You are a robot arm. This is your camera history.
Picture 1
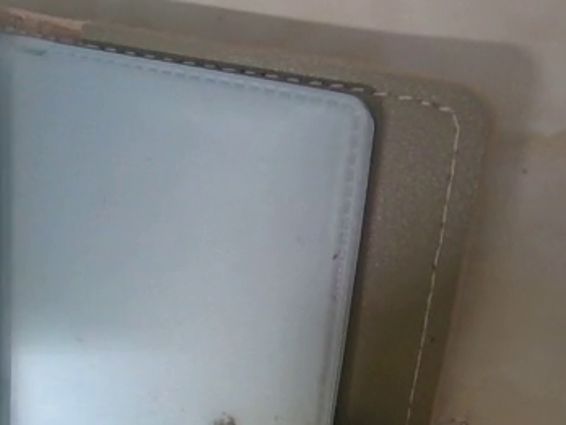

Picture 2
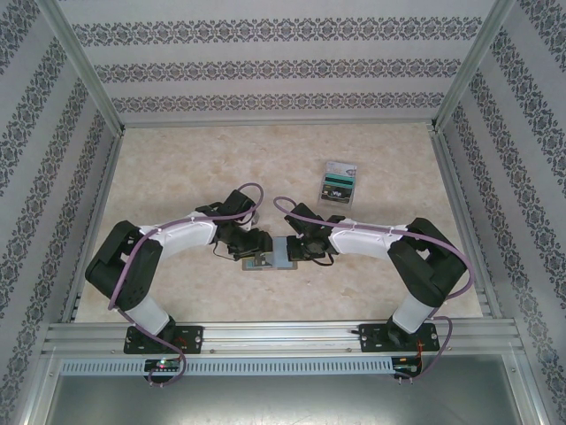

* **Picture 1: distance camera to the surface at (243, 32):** 92 millimetres
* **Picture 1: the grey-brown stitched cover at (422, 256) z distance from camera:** 85 millimetres
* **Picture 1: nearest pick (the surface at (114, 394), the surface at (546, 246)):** the surface at (546, 246)
